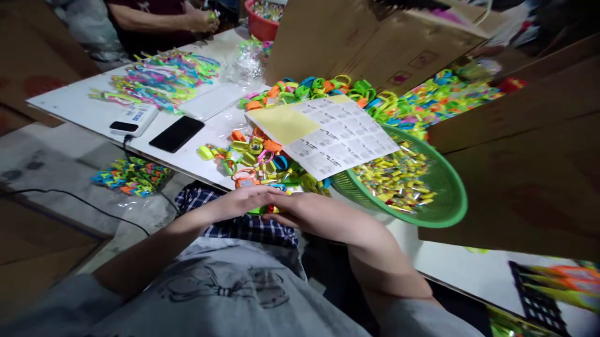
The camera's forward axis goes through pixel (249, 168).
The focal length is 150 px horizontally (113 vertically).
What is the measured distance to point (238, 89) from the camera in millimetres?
573

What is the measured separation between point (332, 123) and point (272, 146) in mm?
178

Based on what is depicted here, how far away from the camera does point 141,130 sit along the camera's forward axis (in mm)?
400

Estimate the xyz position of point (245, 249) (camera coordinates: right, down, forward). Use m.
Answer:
(-0.011, 0.271, 0.367)

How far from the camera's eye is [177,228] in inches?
8.10

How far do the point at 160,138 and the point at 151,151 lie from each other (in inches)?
2.21

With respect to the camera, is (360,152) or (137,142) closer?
(360,152)

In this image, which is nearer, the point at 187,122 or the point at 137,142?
the point at 137,142

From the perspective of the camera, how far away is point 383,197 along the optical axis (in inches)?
15.98

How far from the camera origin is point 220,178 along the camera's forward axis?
39.3 cm

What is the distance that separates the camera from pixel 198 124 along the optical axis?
0.46 metres

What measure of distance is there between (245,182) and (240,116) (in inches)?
13.02

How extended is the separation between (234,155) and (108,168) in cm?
82.0

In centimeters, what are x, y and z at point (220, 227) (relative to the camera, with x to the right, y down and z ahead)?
(-8.1, 21.5, 40.3)

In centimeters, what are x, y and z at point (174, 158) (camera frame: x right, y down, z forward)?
(-20.5, -3.4, 39.8)

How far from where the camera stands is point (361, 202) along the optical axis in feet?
1.18

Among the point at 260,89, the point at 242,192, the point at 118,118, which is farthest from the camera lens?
the point at 260,89

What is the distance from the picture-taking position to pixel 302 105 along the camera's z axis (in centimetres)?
46.6

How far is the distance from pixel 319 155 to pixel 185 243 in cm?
35.6

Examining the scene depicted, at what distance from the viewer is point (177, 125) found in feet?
1.44

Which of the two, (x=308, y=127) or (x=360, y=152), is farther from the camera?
(x=308, y=127)

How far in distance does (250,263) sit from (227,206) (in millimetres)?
225

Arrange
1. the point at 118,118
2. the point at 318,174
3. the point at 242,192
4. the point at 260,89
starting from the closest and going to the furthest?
1. the point at 242,192
2. the point at 318,174
3. the point at 118,118
4. the point at 260,89
